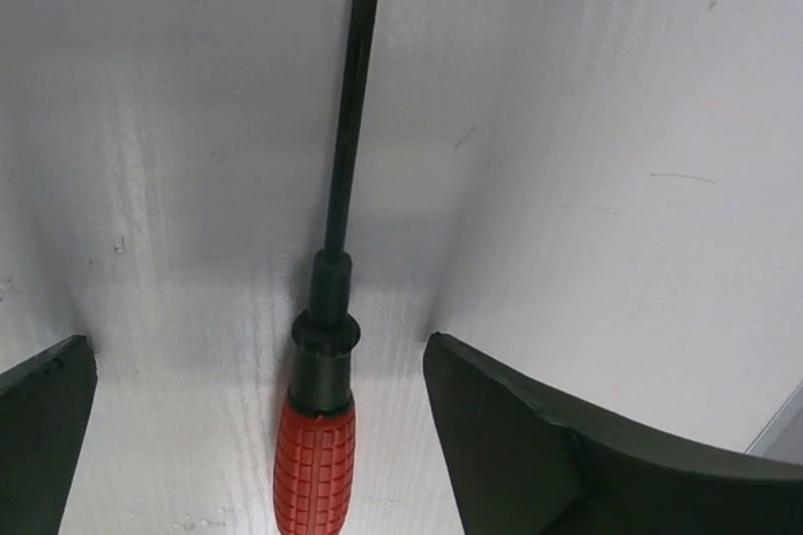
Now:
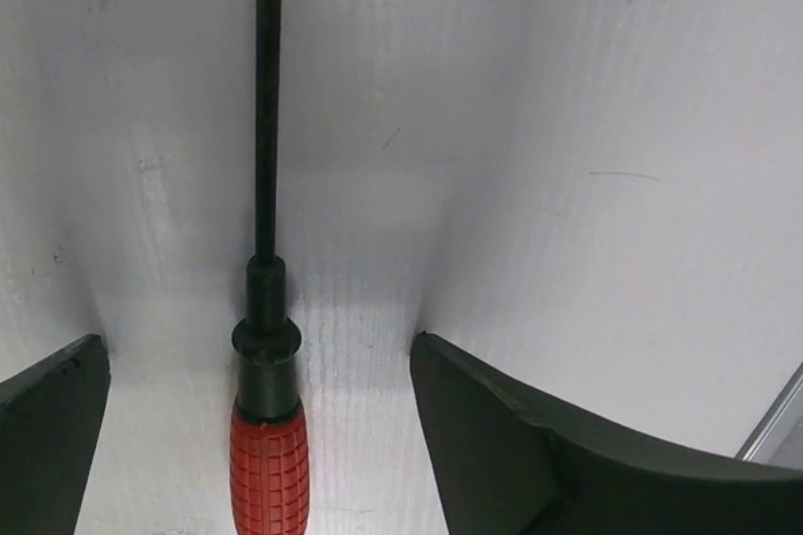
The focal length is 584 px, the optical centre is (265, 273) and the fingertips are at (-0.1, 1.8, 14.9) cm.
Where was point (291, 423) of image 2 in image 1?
[344, 416]
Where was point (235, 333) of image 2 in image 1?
[296, 326]
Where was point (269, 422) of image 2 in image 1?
[325, 414]
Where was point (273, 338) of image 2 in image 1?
[335, 332]
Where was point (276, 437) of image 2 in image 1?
[330, 429]
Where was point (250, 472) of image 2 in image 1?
[301, 463]
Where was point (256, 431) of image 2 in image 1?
[311, 424]
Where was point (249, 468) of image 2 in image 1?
[300, 459]
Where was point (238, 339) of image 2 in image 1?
[300, 333]
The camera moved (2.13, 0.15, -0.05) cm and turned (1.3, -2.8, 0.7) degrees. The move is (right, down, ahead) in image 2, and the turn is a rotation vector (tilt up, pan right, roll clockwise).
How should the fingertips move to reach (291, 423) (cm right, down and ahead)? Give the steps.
Match in image 1: (344, 416)
Lens distortion: small
Without the rotation = (344, 416) rotated by (-1.3, 2.8, -0.7) degrees = (376, 430)
Parallax in x = 376 − 291 = 85 px
Pixels from centre = 376 − 265 = 111 px
Depth = (focal length × move right − pixels from centre × move ahead) / parallax = (584 × 2.13 − 111 × (-0.05)) / 85 = (1243.92 − (-5.55)) / 85 = 1249.47 / 85 = 14.7 cm
Right of the camera = (x − centre x) × depth / focal length = (291 − 265) × 14.7 / 584 = 0.7 cm
Down from the camera = (y − centre y) × depth / focal length = (423 − 273) × 14.7 / 584 = 3.8 cm
From the fingertips = (right, down, depth) − fingertips = (0.7, 3.8, 14.7) − (-0.1, 1.8, 14.9) = (0.8, 2.0, -0.2) cm
Is that point where the fingertips would close? maybe
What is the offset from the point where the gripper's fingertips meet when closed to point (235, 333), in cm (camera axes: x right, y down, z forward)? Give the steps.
Match in image 1: (296, 326)
Lens distortion: small
Without the rotation = (296, 326) rotated by (-1.3, 2.8, -0.7) degrees = (326, 339)
Parallax in x = 326 − 235 = 91 px
Pixels from centre = 326 − 265 = 61 px
Depth = (focal length × move right − pixels from centre × move ahead) / parallax = (584 × 2.13 − 61 × (-0.05)) / 91 = (1243.92 − (-3.05)) / 91 = 1246.97 / 91 = 13.7 cm
Right of the camera = (x − centre x) × depth / focal length = (235 − 265) × 13.7 / 584 = -0.7 cm
Down from the camera = (y − centre y) × depth / focal length = (333 − 273) × 13.7 / 584 = 1.4 cm
From the fingertips = (right, down, depth) − fingertips = (-0.7, 1.4, 13.7) − (-0.1, 1.8, 14.9) = (-0.6, -0.4, -1.2) cm
Is that point where the fingertips would close? maybe
